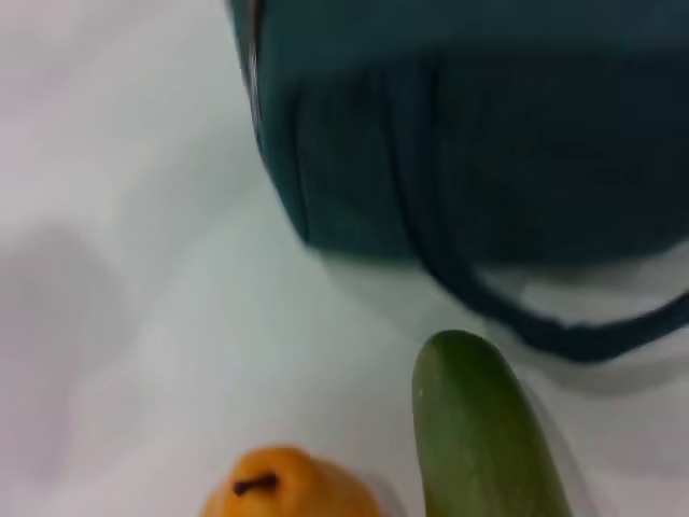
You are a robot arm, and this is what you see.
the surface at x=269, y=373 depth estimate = 13.4 in.
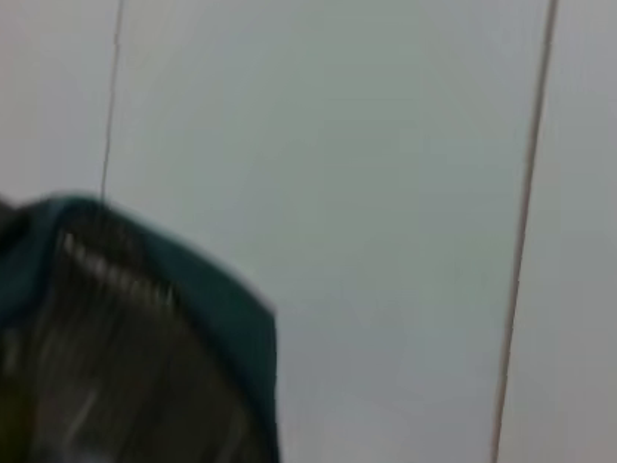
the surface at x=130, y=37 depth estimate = 28.0 in.
